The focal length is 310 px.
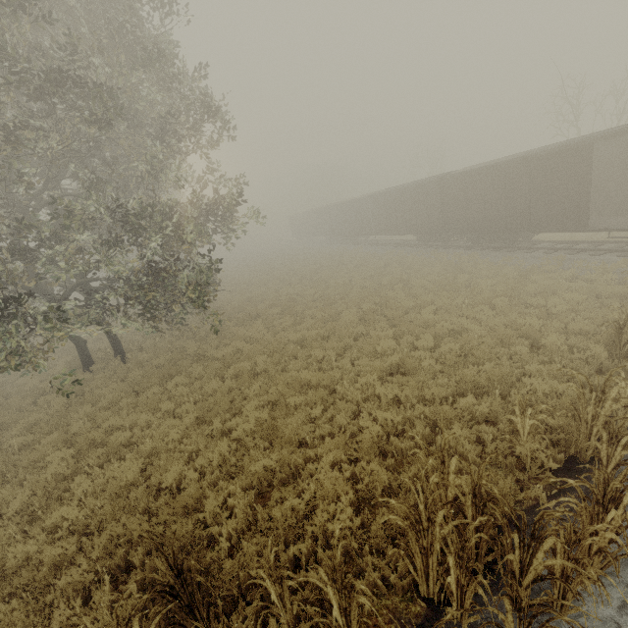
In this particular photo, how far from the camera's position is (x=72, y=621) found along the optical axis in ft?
13.7

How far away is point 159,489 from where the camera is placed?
6.55m

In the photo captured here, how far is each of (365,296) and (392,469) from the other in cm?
982

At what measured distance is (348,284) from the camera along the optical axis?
19.8 metres

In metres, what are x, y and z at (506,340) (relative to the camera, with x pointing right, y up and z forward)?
(5.50, -0.74, 8.95)

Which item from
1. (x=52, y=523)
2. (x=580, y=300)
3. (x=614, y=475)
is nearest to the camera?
(x=614, y=475)

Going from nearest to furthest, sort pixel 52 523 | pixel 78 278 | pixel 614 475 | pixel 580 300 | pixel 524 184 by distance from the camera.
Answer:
pixel 614 475 < pixel 52 523 < pixel 580 300 < pixel 78 278 < pixel 524 184

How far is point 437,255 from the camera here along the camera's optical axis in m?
21.2

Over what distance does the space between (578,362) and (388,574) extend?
6632mm

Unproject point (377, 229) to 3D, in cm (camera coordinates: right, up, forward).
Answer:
(587, 788, 2914)

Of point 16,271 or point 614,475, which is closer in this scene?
point 614,475

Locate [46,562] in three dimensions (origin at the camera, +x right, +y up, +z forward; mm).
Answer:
(-4321, -4020, 5074)

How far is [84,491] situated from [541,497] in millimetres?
8538

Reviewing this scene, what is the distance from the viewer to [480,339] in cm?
916

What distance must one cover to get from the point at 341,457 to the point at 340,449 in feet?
0.93

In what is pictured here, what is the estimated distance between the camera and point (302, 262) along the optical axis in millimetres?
32594

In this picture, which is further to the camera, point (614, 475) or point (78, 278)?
point (78, 278)

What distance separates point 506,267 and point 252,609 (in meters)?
16.5

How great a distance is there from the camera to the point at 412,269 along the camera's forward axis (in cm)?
2006

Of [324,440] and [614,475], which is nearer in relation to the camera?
[614,475]

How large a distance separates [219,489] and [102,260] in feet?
23.1

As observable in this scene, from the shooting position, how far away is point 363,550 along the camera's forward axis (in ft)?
14.9

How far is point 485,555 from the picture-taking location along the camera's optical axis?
171 inches
